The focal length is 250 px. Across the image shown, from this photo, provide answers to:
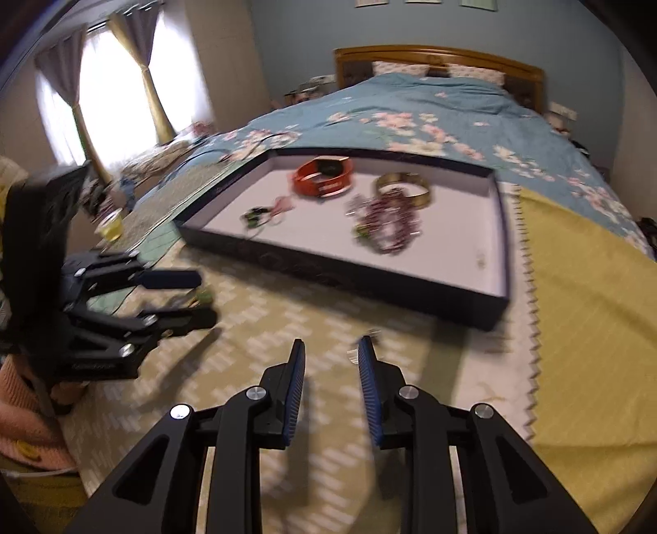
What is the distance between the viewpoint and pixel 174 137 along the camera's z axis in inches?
71.41

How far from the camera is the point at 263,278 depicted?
0.620 feet

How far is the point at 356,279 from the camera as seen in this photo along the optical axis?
0.152 m

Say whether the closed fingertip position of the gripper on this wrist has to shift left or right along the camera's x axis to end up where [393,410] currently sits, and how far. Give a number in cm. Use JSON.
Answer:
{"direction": "right", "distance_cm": 1.9}

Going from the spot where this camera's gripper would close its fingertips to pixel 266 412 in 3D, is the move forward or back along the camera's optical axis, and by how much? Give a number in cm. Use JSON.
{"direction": "back", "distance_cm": 6.0}

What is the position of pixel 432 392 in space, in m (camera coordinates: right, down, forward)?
(0.053, 0.056, 0.115)

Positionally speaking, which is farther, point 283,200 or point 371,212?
point 283,200

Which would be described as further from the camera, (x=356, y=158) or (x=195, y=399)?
(x=356, y=158)

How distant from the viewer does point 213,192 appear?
0.259 m

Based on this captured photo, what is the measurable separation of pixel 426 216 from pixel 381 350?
136 mm

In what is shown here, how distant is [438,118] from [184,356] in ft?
3.170

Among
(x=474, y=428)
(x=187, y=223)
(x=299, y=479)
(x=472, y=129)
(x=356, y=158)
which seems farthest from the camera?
(x=472, y=129)

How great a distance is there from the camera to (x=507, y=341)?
0.405 ft

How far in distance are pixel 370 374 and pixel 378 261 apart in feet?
0.351

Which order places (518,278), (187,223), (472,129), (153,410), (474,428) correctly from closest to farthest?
(474,428)
(153,410)
(518,278)
(187,223)
(472,129)

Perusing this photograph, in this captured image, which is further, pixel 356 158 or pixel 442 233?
pixel 356 158

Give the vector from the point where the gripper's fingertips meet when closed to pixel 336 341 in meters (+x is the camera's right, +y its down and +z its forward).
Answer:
(0.003, -0.003, 0.016)

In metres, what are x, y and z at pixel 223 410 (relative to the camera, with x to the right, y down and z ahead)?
(-0.032, 0.038, 0.065)

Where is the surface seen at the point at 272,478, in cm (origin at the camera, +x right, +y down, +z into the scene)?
(-2.8, 9.7, 9.6)

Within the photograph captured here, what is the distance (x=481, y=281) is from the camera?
156 millimetres

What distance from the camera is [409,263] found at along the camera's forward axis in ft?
0.580

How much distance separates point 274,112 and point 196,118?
1.577 meters

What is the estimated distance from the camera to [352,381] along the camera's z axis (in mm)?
128

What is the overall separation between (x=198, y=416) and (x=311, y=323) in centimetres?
9.8

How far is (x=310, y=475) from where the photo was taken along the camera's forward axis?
9.7 cm

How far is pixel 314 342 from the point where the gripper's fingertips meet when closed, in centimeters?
2.1

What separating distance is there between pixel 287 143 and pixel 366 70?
1.609 meters
